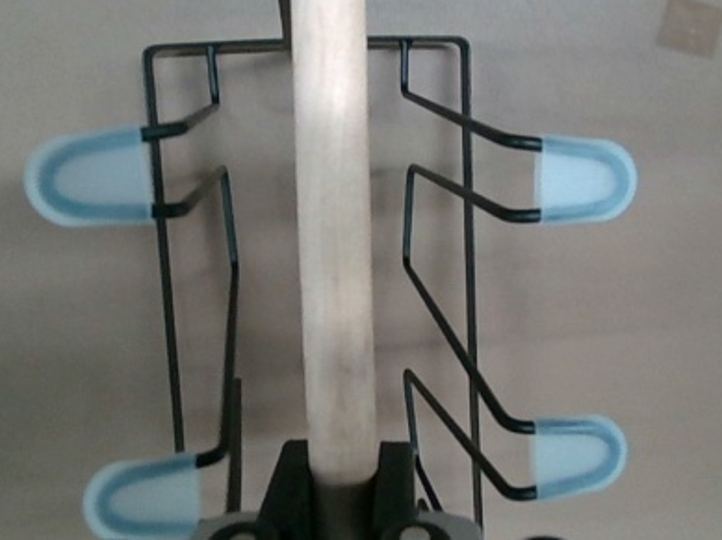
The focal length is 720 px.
From where the picture was taken, the spot at (550, 333) is about 362 millimetres away.
Along the camera's viewing axis, the spot at (301, 520) is 140 millimetres out.
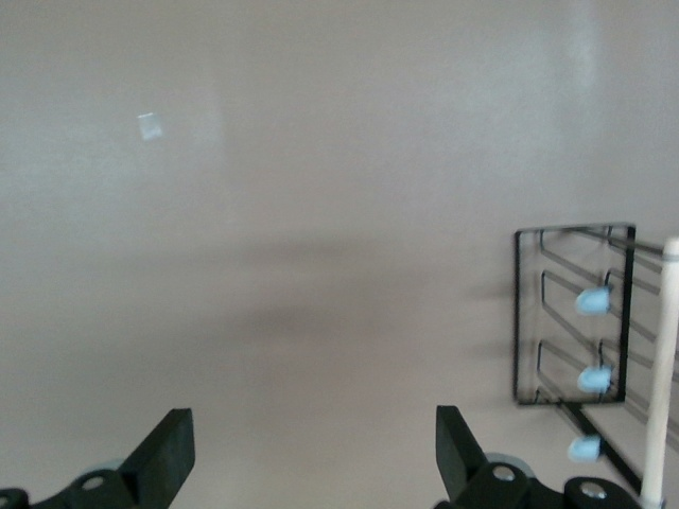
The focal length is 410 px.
From where the picture was taken, the spot at (509, 492) is about 96 millimetres away.
Along the camera's viewing axis, the spot at (121, 118) is 502 millimetres out.
